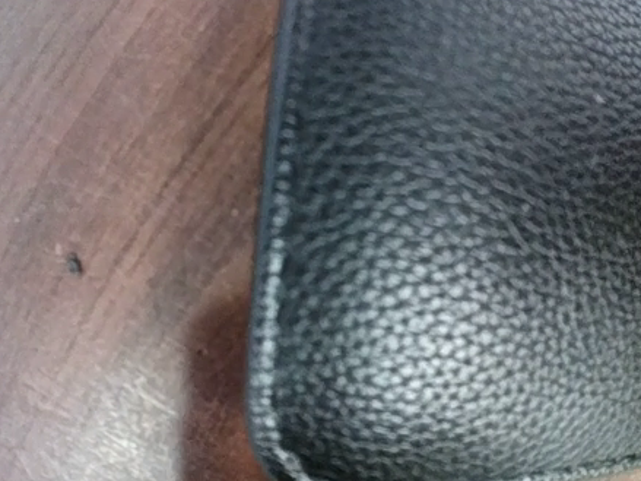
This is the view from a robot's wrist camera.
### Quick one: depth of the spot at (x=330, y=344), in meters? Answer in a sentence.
In camera coordinates, the spot at (x=330, y=344) has a depth of 0.075 m.

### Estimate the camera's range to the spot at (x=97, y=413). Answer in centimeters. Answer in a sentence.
Measured from the camera, the spot at (x=97, y=413) is 9.0 cm away.

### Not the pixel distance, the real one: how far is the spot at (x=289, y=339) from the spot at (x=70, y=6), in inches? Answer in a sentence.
The vector from the spot at (x=289, y=339) to the spot at (x=70, y=6) has a length of 3.2 in.

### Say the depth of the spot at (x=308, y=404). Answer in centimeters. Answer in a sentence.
The range from the camera to the spot at (x=308, y=404) is 7.5 cm.

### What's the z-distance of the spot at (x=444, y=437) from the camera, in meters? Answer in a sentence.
Looking through the camera, the spot at (x=444, y=437) is about 0.078 m away.

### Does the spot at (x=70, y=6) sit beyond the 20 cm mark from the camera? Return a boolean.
false

